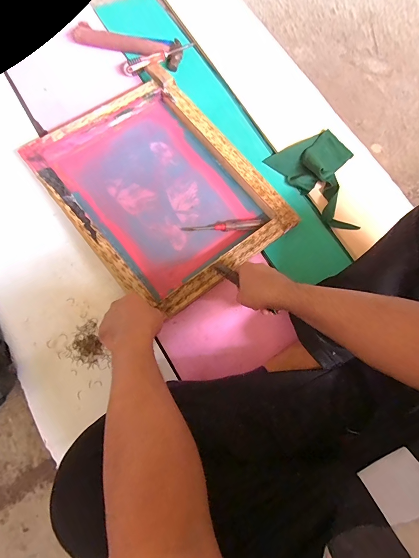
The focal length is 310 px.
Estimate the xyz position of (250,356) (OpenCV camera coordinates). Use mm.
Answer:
(81, 152, 606)

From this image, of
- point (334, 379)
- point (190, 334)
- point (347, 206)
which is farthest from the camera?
point (347, 206)

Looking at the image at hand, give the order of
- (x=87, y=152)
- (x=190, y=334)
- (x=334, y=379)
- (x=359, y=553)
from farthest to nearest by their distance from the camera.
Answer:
(x=87, y=152) > (x=190, y=334) > (x=334, y=379) > (x=359, y=553)

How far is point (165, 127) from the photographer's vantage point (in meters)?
0.707

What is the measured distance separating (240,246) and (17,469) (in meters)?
0.555

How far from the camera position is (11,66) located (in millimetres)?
701

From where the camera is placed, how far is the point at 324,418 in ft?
1.458

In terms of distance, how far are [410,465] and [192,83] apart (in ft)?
2.717

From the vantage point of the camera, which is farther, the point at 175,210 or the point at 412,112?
the point at 412,112

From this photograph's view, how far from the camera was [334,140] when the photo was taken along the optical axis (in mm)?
718

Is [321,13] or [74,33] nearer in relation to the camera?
[74,33]

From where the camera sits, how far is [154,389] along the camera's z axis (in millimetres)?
365

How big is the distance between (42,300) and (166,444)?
1.348 ft

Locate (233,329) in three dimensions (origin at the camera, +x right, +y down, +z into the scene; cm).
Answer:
(4.8, 10.2, 61.2)

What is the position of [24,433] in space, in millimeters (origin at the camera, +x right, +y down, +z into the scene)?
(-321, 268, 533)

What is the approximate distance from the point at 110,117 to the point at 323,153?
482 millimetres

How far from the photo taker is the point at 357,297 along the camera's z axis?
384mm

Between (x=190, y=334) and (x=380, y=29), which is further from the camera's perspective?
(x=380, y=29)

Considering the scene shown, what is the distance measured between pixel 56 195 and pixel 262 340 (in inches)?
19.55

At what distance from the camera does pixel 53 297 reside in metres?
0.592

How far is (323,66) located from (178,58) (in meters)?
0.373

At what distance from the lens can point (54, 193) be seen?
1.979ft

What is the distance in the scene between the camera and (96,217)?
63.4 centimetres
